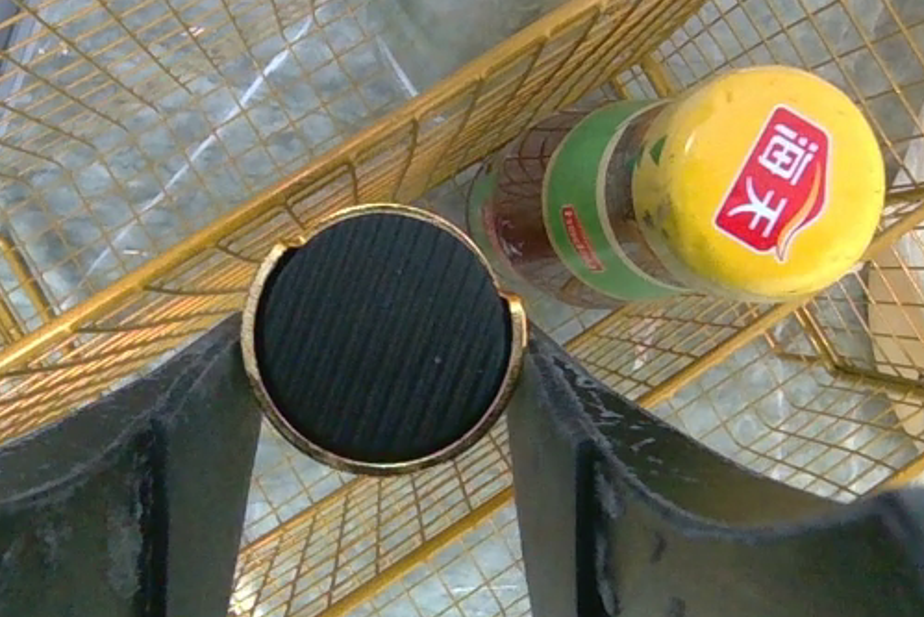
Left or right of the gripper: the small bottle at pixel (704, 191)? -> right
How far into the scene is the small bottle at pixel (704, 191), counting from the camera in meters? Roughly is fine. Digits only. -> 0.11
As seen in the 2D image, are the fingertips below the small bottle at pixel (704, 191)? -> yes
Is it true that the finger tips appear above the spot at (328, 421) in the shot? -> yes
